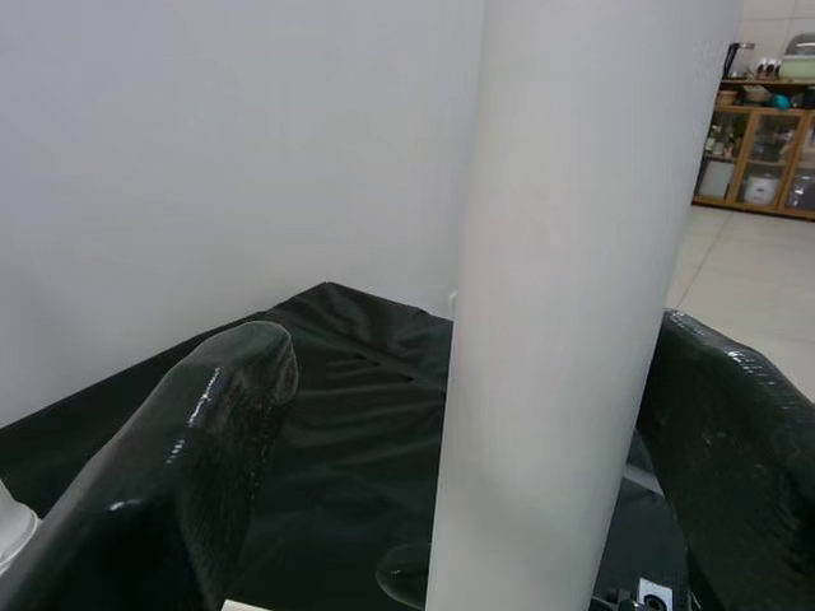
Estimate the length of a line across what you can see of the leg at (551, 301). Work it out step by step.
Actual span: about 3.1 cm
Edge pixels: (457, 292), (663, 313)
Apparent span = sqrt((663 - 457)^2 + (313 - 292)^2) = 207 px
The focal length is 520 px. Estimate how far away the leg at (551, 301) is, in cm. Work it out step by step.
Distance = focal length * actual span / apparent span = 520 * 3.1 / 207 = 7.8 cm
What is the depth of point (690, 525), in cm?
7.6
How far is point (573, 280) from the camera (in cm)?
7.0
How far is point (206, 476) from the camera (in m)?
0.061
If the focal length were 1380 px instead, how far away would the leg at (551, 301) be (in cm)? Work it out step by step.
Distance = focal length * actual span / apparent span = 1380 * 3.1 / 207 = 20.7 cm
